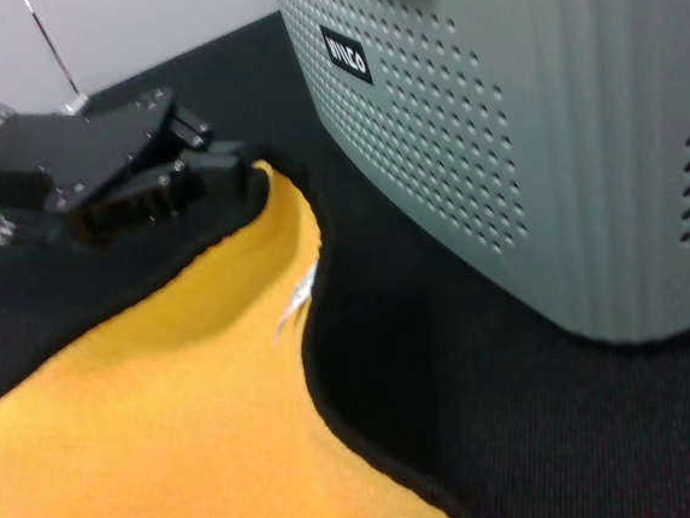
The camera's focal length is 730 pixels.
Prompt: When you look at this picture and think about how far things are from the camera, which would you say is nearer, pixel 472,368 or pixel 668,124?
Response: pixel 668,124

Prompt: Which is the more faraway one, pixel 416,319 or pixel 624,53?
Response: pixel 416,319

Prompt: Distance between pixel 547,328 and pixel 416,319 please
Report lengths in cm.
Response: 6 cm

